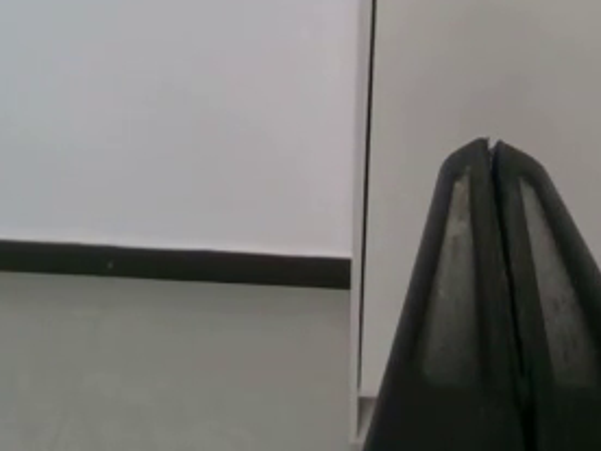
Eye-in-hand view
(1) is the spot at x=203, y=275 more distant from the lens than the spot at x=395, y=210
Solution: Yes
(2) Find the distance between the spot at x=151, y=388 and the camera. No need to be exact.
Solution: 0.82 meters
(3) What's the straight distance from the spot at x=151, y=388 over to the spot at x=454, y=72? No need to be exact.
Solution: 0.56 meters
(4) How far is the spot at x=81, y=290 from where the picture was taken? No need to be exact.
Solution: 0.90 meters
